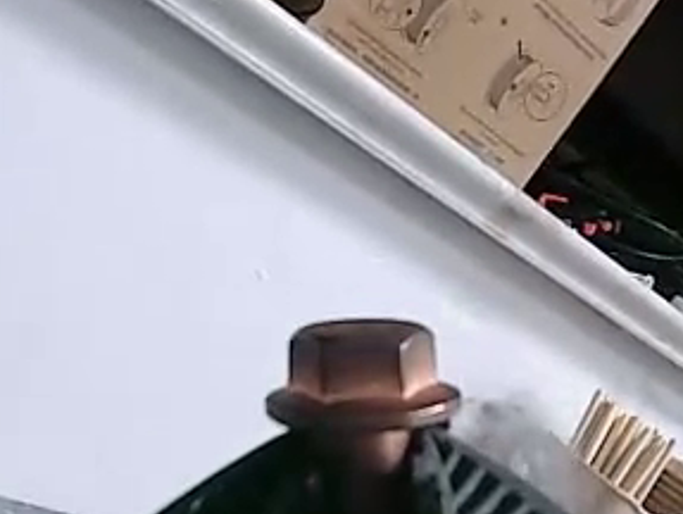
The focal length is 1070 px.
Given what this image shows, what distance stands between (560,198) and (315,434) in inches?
26.89

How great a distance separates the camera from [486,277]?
0.646 m

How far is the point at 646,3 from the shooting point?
0.652 m

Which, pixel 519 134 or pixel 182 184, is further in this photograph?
pixel 519 134

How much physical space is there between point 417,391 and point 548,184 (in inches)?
26.98

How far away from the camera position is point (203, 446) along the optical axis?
1.902ft

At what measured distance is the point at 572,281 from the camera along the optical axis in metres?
0.670

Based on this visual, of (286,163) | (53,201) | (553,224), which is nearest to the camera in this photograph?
(53,201)

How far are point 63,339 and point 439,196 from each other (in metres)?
0.212

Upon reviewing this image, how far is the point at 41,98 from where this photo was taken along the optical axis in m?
0.468

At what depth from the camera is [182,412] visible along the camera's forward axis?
564 millimetres

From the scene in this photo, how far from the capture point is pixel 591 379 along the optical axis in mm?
734

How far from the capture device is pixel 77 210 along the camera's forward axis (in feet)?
1.622

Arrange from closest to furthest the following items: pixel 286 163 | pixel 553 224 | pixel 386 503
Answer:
pixel 386 503
pixel 286 163
pixel 553 224

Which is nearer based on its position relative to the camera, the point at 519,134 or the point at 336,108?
the point at 336,108

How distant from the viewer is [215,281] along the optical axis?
0.545 metres

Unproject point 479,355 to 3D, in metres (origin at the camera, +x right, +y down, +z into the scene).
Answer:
(0.087, 0.062, 0.668)

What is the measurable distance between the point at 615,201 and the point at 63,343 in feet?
1.606

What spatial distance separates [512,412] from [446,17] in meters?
0.267

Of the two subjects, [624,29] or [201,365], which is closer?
[201,365]

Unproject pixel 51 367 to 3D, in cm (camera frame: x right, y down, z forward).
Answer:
(-13.7, 5.3, 51.5)

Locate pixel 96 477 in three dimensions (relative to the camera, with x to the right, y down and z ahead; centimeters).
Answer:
(-12.4, 11.2, 55.1)

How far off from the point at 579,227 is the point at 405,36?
265 mm
